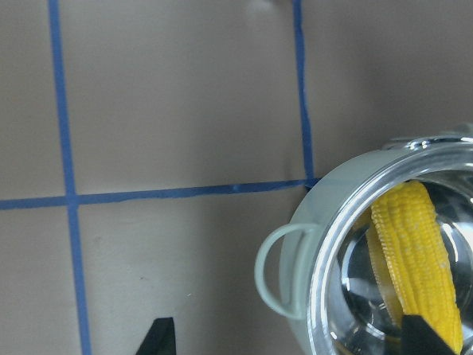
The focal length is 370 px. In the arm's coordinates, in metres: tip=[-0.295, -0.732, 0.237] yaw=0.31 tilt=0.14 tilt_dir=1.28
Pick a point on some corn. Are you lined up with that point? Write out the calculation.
Corn: at (408, 256)
Going straight down, the gripper lands at: (252, 245)
Offset right in the picture ≈ 0.135 m
Offset up in the picture ≈ -0.002 m
Picture right, in the arm's axes = (cos(yaw), sin(yaw)) = (cos(0.31), sin(0.31)) = (0.952, 0.305)
Picture up, in the arm's axes = (-sin(yaw), cos(yaw)) = (-0.305, 0.952)
Move = offset right * picture right + offset up * picture up = 0.135 * (0.952, 0.305) + (-0.002) * (-0.305, 0.952) = (0.129, 0.039) m
Target = tip + move = (-0.295, -0.732) + (0.129, 0.039) = (-0.166, -0.693) m
Length of the move = sqrt(0.129^2 + 0.039^2) = 0.135 m
Lined up (within 0.02 m)? 0.135 >= 0.02, so no
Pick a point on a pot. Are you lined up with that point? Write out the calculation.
Pot: at (366, 352)
Going straight down, the gripper lands at: (252, 245)
Offset right in the picture ≈ 0.103 m
Offset up in the picture ≈ -0.097 m
Picture right, in the arm's axes = (cos(yaw), sin(yaw)) = (cos(0.31), sin(0.31)) = (0.952, 0.305)
Picture up, in the arm's axes = (-sin(yaw), cos(yaw)) = (-0.305, 0.952)
Move = offset right * picture right + offset up * picture up = 0.103 * (0.952, 0.305) + (-0.097) * (-0.305, 0.952) = (0.128, -0.061) m
Target = tip + move = (-0.295, -0.732) + (0.128, -0.061) = (-0.167, -0.793) m
Length of the move = sqrt(0.128^2 + (-0.061)^2) = 0.142 m
Lined up (within 0.02 m)? 0.142 >= 0.02, so no
